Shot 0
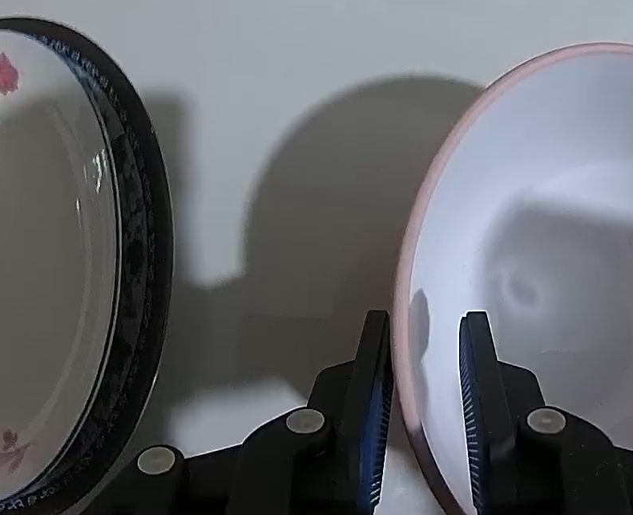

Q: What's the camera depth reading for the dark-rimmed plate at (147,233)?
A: 14.8 centimeters
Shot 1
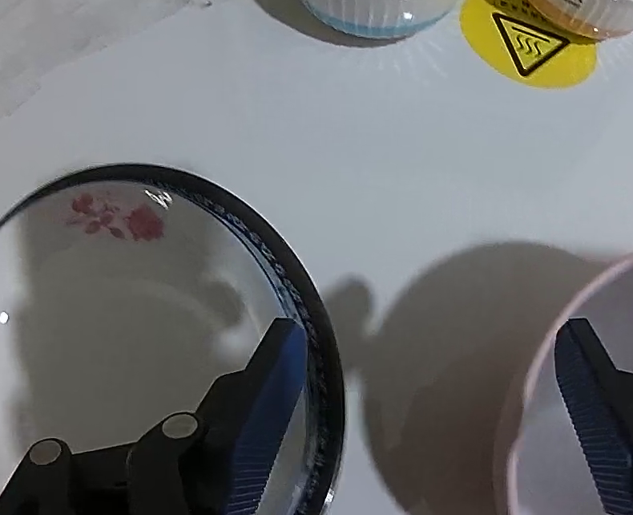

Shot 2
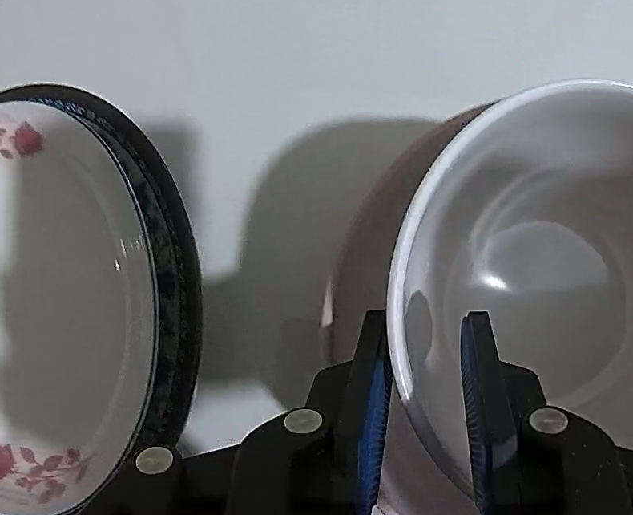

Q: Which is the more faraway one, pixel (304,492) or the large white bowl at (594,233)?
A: the large white bowl at (594,233)
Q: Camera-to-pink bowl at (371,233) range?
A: 16.1 centimeters
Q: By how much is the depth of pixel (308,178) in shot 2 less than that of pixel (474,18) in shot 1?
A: 6.3 centimeters
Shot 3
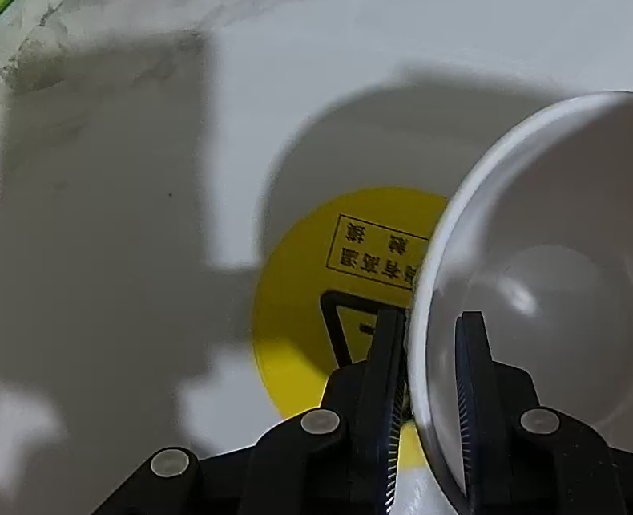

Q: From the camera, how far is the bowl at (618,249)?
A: 13.2 centimeters
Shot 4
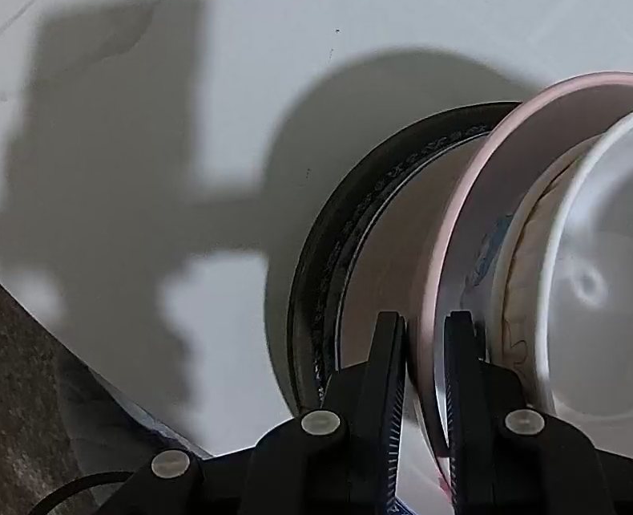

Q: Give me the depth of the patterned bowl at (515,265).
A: 9.8 centimeters
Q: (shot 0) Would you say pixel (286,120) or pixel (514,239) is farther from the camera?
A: pixel (286,120)
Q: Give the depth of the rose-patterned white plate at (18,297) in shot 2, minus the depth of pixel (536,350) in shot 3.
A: 6.2 centimeters
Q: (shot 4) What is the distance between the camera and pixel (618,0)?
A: 23.7 centimeters
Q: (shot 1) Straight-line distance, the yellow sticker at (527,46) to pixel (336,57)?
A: 12.5 centimeters
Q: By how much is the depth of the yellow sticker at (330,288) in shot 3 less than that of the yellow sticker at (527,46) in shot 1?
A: 10.8 centimeters
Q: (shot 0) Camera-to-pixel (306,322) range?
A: 18.1 centimeters
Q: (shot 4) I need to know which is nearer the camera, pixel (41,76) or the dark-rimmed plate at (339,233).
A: the dark-rimmed plate at (339,233)
